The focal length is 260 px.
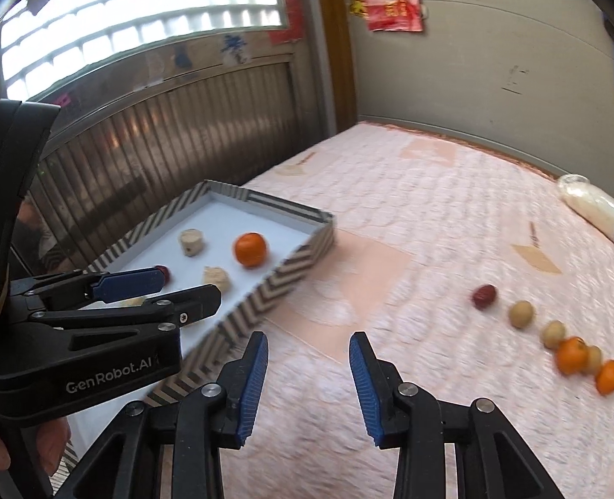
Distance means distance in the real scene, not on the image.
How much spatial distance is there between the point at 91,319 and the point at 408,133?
0.642 metres

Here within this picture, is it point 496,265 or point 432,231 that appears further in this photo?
point 432,231

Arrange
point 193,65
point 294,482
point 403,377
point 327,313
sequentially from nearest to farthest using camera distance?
point 294,482, point 403,377, point 327,313, point 193,65

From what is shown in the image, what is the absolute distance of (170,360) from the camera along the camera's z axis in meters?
0.079

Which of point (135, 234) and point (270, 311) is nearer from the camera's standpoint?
point (270, 311)

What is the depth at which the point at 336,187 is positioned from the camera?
0.367 meters

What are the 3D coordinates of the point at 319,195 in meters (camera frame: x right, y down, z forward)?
(0.017, -0.073, 0.350)

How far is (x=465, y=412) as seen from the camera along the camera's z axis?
0.198 feet

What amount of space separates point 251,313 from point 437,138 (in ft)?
1.811

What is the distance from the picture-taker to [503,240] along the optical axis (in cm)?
24.8

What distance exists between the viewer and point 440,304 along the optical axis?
20.0 cm

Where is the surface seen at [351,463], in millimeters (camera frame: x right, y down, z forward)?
(28, 129, 119)

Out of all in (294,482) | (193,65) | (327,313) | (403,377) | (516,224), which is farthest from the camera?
(193,65)

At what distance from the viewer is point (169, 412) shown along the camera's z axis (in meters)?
0.063

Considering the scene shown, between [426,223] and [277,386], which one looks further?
[426,223]

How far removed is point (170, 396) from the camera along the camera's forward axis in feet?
0.481

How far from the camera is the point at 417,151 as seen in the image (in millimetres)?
451

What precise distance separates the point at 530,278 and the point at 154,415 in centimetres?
31.8

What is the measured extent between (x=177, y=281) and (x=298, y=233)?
0.144m

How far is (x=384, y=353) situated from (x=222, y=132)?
510 mm

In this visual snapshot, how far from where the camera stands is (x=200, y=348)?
0.527 feet

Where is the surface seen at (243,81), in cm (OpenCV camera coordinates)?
(-13.5, -37.1, 47.9)

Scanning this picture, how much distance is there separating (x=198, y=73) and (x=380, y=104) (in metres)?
0.544
